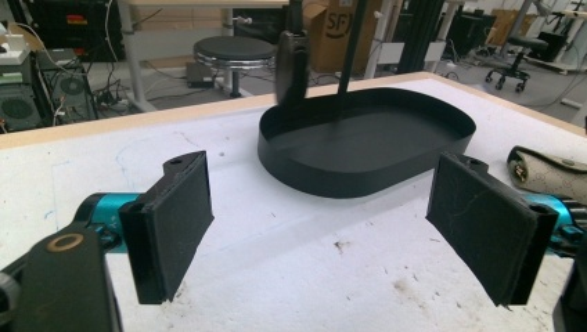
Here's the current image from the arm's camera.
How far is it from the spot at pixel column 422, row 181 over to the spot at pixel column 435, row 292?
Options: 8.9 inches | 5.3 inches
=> 5.3 inches
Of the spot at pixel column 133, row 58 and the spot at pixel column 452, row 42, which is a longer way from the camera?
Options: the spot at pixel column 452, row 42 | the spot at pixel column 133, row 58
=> the spot at pixel column 452, row 42
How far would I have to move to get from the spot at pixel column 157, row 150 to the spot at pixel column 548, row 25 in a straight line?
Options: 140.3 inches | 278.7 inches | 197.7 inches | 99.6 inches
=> 197.7 inches
